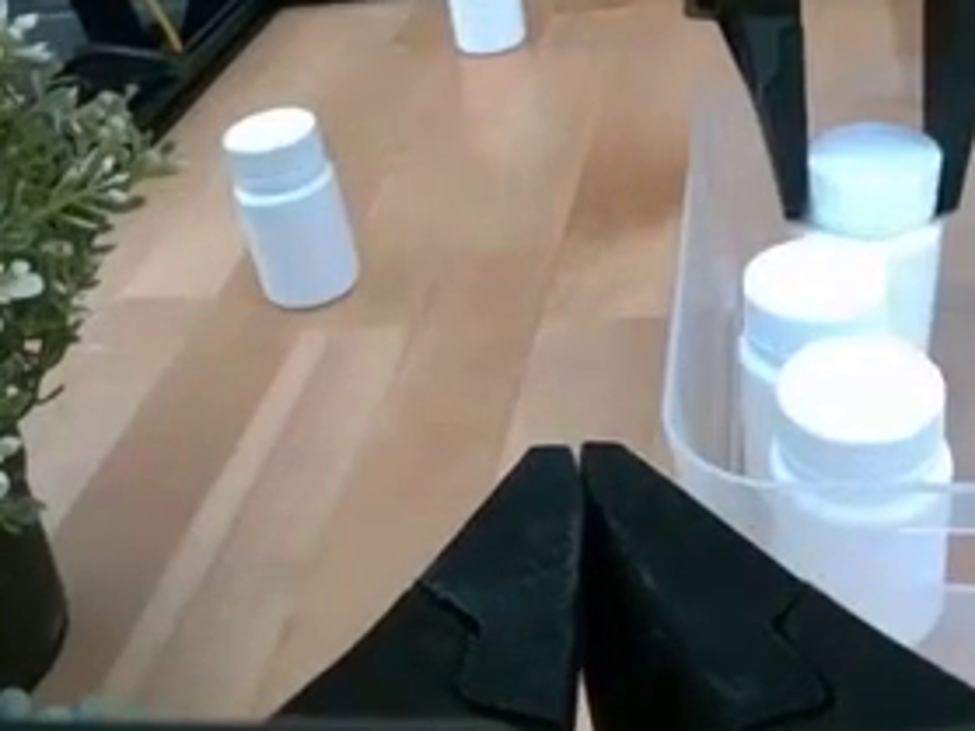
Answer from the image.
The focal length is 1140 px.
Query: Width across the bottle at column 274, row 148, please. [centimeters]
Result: 3.9 cm.
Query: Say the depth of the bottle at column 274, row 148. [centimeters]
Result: 42.7 cm.
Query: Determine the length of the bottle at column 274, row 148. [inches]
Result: 3.0 in.
